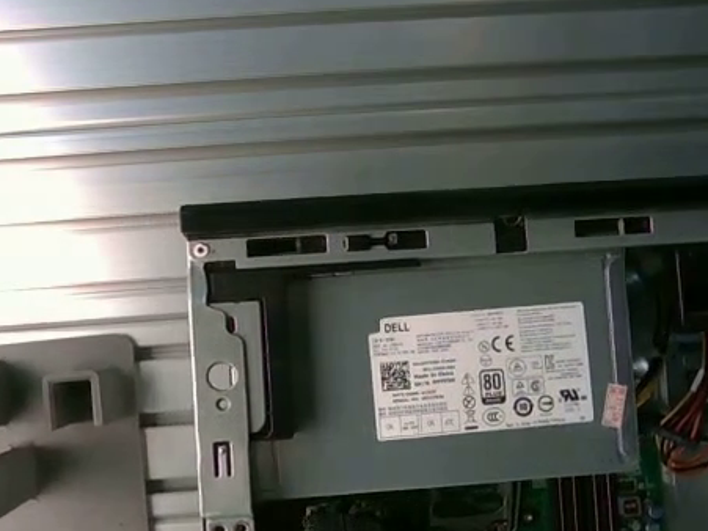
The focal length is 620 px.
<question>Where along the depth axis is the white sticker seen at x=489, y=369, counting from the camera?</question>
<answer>21.8 cm</answer>
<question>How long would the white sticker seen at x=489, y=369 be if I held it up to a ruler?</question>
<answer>7.7 cm</answer>
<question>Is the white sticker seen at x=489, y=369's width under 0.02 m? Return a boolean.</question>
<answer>false</answer>
